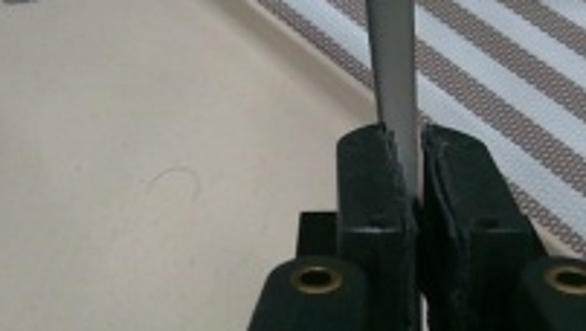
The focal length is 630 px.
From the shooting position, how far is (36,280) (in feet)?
0.58

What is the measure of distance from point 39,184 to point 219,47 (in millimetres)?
70

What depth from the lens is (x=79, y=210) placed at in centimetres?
18.7

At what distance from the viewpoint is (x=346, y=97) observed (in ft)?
0.64

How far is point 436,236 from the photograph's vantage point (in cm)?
8.2

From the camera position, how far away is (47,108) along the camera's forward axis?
20.6 centimetres

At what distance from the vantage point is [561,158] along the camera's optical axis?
186 millimetres

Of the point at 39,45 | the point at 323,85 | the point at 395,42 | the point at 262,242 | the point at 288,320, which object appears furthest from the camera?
the point at 39,45

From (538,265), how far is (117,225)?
138mm

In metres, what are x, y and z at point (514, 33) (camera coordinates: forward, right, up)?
(0.212, 0.078, 0.046)

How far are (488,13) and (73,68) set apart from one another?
0.14 m

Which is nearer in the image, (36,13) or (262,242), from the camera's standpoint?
(262,242)

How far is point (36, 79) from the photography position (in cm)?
21.2

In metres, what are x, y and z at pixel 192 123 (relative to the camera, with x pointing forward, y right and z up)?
(0.199, -0.030, 0.013)

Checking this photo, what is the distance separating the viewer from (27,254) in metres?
0.18

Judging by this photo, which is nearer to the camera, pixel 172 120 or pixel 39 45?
pixel 172 120

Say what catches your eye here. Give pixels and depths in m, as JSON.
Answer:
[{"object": "metal spoon", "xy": [393, 18], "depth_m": 0.113}]
